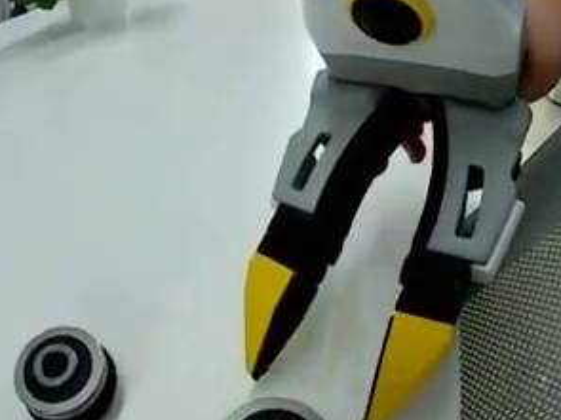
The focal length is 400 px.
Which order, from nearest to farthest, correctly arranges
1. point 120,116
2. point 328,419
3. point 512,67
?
point 512,67 < point 328,419 < point 120,116

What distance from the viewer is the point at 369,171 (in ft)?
0.56

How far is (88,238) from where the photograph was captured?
0.22m

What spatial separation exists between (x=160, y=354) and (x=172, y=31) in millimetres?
605

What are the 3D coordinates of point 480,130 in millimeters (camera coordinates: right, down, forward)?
(70, -30, 130)

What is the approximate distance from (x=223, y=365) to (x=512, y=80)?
0.521 ft

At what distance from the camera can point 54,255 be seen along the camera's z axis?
0.20m

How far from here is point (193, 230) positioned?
0.23 metres

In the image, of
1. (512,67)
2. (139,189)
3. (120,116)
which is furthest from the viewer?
(120,116)

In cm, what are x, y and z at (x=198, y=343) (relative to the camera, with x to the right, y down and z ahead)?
(-3.7, 5.8, 17.0)

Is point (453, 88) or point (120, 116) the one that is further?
point (120, 116)

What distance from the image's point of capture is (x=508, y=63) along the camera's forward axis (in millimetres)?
109

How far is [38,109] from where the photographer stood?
1.201ft

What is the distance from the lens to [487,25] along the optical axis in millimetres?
99

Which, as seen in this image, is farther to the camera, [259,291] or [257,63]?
[257,63]

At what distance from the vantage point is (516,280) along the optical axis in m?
0.20

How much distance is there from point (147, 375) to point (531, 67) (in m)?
0.22

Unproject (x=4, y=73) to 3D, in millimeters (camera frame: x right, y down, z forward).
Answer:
(-418, -221, 483)

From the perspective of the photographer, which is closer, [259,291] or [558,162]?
[259,291]

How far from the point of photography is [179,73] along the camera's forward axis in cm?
44.5

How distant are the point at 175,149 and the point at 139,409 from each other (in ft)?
0.68

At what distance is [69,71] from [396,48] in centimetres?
48.3

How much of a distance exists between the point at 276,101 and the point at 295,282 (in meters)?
0.28
